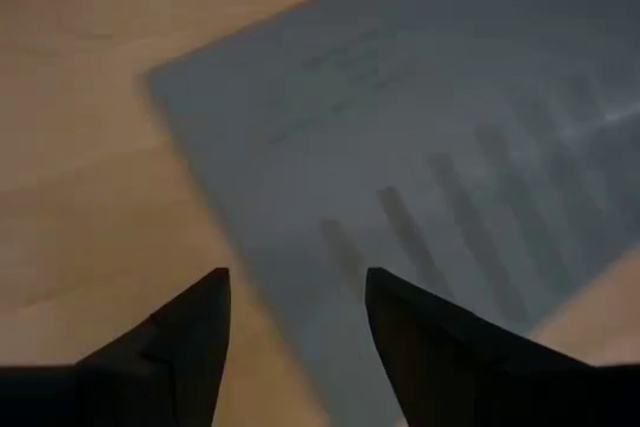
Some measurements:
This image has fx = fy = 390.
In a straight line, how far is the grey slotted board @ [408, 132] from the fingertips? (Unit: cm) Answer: 11.8 centimetres
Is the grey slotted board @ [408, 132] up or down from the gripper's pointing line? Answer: up
